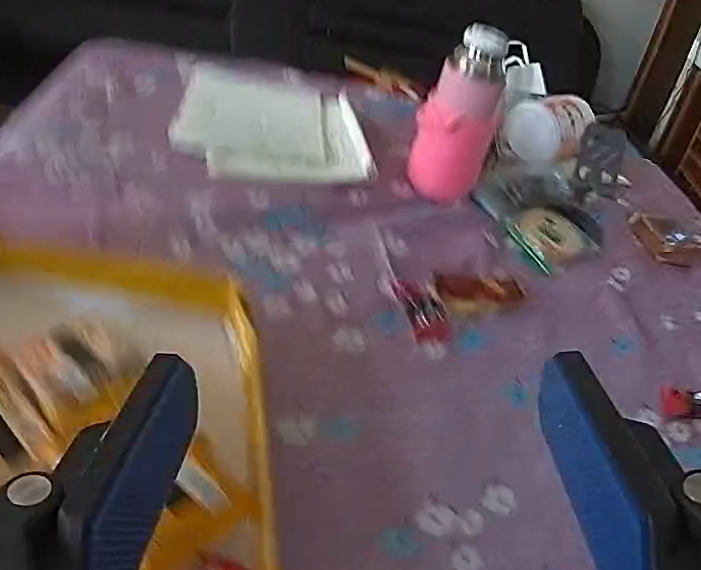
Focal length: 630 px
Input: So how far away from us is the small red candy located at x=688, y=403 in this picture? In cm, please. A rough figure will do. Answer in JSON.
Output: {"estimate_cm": 51}
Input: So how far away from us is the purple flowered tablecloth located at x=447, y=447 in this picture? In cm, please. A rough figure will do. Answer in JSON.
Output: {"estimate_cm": 43}
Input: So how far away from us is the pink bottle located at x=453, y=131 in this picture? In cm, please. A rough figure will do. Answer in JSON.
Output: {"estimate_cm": 63}
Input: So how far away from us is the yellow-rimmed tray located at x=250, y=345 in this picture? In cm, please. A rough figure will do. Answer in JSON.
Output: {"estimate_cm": 40}
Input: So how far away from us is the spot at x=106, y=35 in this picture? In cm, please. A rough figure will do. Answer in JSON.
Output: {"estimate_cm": 143}
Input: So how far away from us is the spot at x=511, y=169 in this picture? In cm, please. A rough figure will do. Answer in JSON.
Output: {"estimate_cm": 72}
